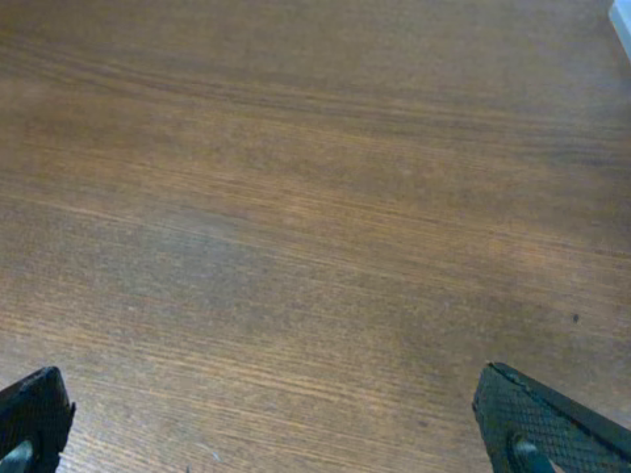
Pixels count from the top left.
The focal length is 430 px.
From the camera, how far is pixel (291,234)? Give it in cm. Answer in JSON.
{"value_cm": 25.0}
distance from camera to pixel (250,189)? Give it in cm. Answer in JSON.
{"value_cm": 26.4}
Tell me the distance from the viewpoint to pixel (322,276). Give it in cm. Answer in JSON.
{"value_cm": 23.8}
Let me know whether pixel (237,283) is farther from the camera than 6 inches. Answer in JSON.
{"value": true}
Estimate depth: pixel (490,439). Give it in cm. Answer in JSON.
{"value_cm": 9.3}
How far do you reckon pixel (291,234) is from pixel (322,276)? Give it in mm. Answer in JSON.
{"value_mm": 32}
